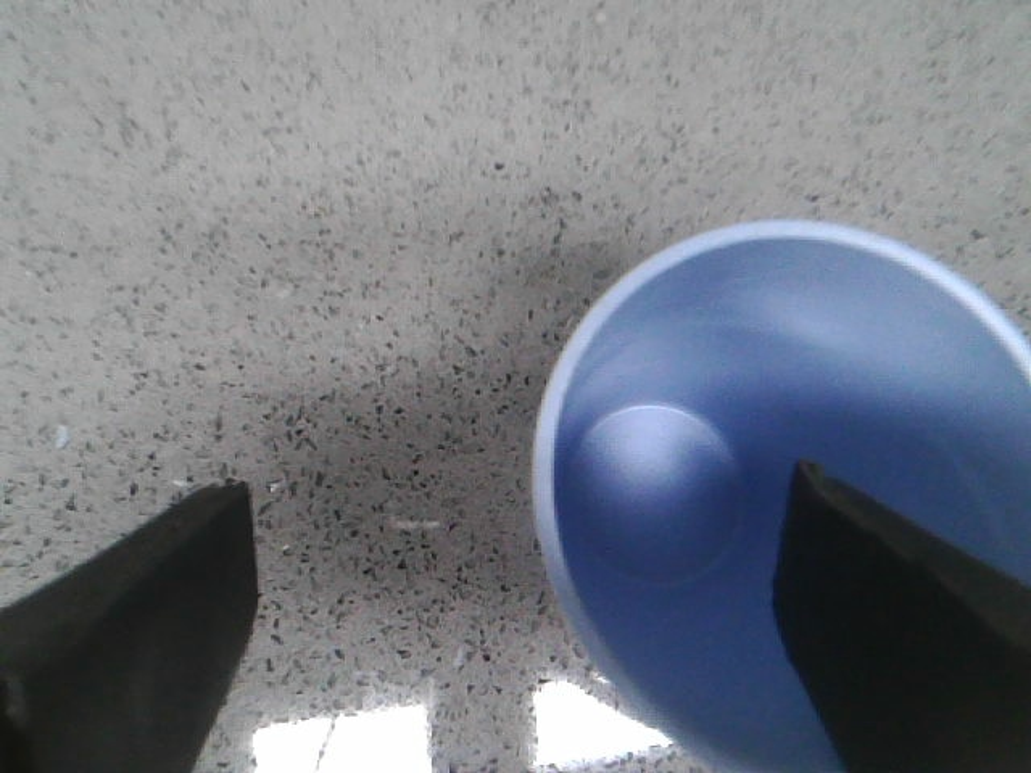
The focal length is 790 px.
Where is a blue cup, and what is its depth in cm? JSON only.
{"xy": [761, 347], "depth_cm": 16.5}
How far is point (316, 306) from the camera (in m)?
0.219
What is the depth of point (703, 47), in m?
0.241
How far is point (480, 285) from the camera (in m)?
0.222
